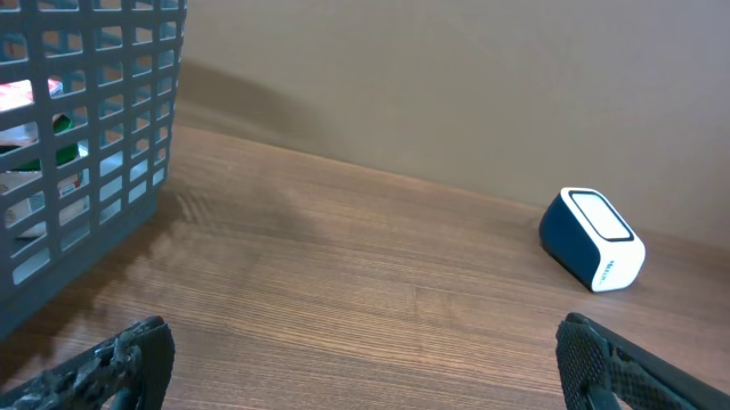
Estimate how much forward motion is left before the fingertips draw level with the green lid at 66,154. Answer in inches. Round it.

Still 6 inches.

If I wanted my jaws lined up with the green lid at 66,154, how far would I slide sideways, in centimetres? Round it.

Something like 20 centimetres to the left.

